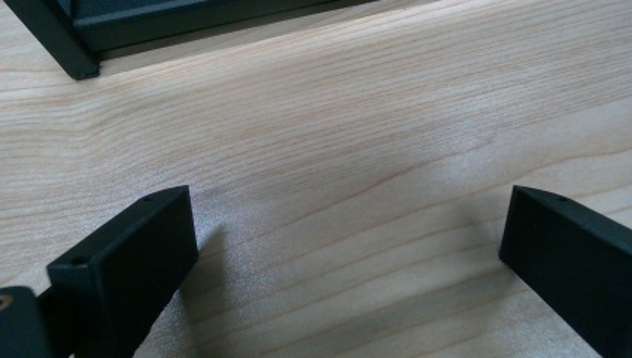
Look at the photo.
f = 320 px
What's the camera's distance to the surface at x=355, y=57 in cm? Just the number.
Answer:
12.4
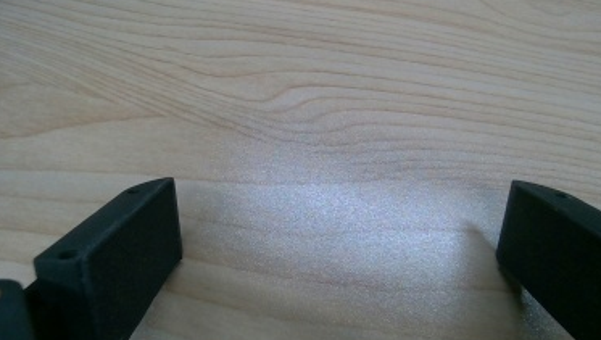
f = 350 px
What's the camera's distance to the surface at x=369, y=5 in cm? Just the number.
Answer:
11.6
